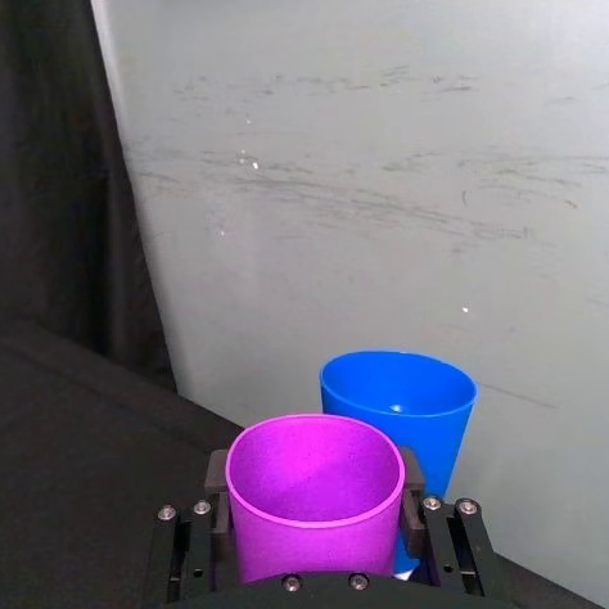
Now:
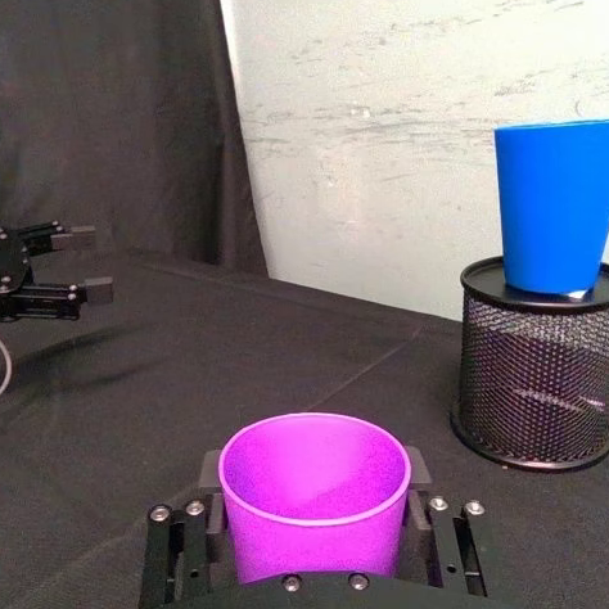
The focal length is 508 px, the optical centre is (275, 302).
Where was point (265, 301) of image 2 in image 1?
[119, 417]
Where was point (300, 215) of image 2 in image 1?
[193, 259]
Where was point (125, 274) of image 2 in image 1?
out of view
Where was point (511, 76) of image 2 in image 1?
[400, 152]
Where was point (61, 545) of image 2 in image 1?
out of view
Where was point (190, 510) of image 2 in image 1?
on the gripper
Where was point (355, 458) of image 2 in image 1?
moved
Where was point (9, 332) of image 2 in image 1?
out of view
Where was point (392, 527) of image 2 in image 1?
on the gripper
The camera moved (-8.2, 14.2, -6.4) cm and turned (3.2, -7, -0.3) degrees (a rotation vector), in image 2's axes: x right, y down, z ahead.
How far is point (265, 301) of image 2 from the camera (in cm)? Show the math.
Same point in image 1: (119, 417)
Lens distortion: small
With the camera's turn undone = (119, 417) rotated by (-3.2, 7, 0.3) degrees = (182, 443)
Disparity in y = 443 - 301 = 142 px
Pixels from centre = 443 - 302 = 141 px
Depth = (focal length * move down - pixels from centre * move ahead) / disparity = (508 * 14.2 - 141 * (-6.4)) / 142 = (7213.6 - (-902.4)) / 142 = 8116 / 142 = 57.2 cm
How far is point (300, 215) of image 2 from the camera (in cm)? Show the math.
Same point in image 1: (193, 259)
Lens distortion: small
With the camera's turn undone = (193, 259) rotated by (-3.2, 7, 0.3) degrees = (256, 288)
Disparity in y = 288 - 215 = 73 px
Pixels from centre = 288 - 302 = -14 px
Depth = (focal length * move down - pixels from centre * move ahead) / disparity = (508 * 14.2 - (-14) * (-6.4)) / 73 = (7213.6 - 89.6) / 73 = 7124 / 73 = 97.6 cm
